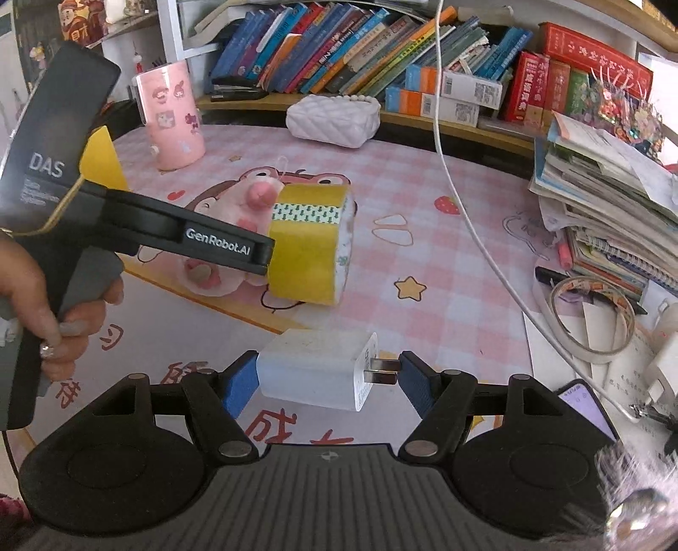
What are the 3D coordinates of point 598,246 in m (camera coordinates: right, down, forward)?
(0.258, -0.033, 0.218)

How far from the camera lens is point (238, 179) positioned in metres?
0.374

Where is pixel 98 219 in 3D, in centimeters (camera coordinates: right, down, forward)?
(-9.1, -2.5, 10.0)

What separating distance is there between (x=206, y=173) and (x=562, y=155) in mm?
421

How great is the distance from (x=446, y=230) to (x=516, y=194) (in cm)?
14.7

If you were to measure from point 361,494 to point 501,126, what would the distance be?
50.1 cm

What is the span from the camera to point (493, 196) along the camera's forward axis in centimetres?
33.6

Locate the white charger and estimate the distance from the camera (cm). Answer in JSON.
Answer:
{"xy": [315, 370], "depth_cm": 11.8}

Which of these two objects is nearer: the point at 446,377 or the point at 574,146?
the point at 446,377

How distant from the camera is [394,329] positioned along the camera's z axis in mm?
216

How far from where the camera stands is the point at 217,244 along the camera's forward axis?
5.46 inches

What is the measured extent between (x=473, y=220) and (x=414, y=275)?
0.114 meters

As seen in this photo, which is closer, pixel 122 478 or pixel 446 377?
pixel 122 478

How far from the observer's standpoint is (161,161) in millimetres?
402

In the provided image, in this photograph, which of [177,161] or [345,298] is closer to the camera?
[345,298]

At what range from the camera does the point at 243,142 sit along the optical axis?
0.465 metres

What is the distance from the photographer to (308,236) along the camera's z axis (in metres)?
0.177

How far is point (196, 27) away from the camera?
1.499 ft
